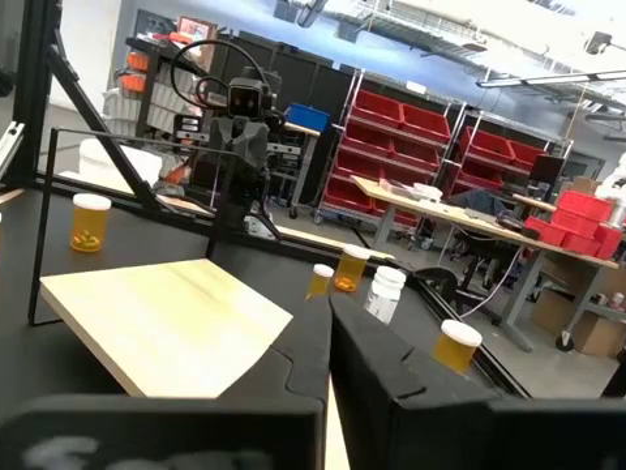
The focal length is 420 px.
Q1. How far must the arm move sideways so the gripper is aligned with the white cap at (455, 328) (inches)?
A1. right by 7.4 in

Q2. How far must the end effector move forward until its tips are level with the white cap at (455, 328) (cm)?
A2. roughly 32.8 cm

